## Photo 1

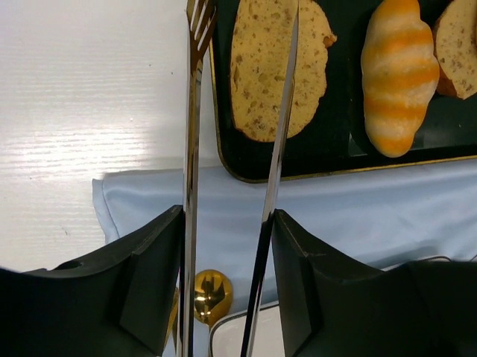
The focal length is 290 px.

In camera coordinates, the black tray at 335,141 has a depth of twenty-six centimetres.
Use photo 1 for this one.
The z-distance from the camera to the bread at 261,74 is twenty-two centimetres.
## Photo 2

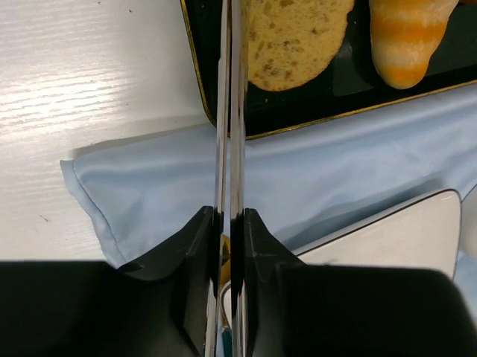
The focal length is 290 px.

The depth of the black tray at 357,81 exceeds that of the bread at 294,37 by five centimetres.
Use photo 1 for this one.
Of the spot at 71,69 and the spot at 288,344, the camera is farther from the spot at 71,69.
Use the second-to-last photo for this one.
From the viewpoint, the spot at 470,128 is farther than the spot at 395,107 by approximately five centimetres.
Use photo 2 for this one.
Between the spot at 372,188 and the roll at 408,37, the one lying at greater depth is the spot at 372,188.
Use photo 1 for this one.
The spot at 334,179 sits twenty-five centimetres from the camera.
